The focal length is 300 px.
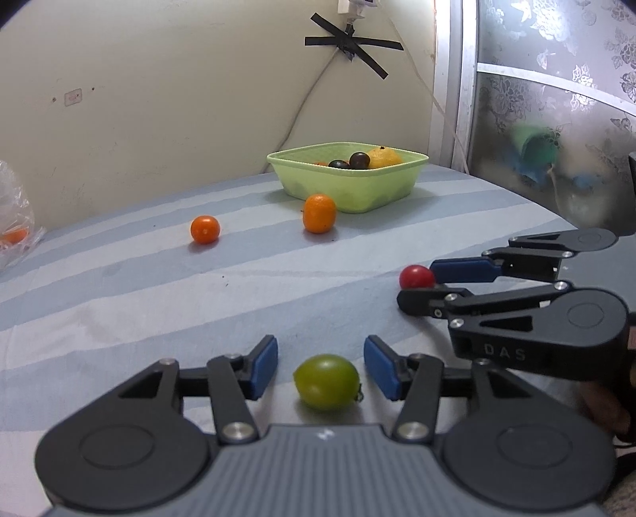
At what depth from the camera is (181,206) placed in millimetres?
370

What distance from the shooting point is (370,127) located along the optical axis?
0.571 metres

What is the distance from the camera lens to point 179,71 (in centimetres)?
35.3

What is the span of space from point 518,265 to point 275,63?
0.489 meters

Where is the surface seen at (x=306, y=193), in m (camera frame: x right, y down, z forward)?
(-0.022, -0.097, 0.350)

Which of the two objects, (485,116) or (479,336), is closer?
(479,336)

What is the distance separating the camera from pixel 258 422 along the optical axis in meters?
0.128

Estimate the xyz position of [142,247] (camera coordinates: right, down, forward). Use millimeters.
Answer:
(-191, -27, 269)

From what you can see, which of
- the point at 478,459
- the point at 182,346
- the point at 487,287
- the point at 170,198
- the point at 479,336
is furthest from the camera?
the point at 170,198

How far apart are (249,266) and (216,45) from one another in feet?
1.324

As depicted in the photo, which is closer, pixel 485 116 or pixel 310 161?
pixel 310 161

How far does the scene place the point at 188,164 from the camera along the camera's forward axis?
447mm

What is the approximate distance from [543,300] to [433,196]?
296 mm

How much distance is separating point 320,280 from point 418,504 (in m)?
0.187

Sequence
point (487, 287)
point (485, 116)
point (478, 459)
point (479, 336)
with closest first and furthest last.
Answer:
point (478, 459) < point (479, 336) < point (487, 287) < point (485, 116)

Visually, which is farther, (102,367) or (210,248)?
(210,248)

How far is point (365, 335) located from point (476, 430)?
123 millimetres

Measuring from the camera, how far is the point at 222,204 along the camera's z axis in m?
0.366

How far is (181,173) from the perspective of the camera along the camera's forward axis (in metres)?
0.448

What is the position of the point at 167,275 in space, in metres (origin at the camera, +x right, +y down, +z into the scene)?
(-0.133, 0.002, 0.227)

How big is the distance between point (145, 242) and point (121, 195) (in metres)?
0.227

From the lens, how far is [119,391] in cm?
6.6

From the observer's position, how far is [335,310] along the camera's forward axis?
194 millimetres
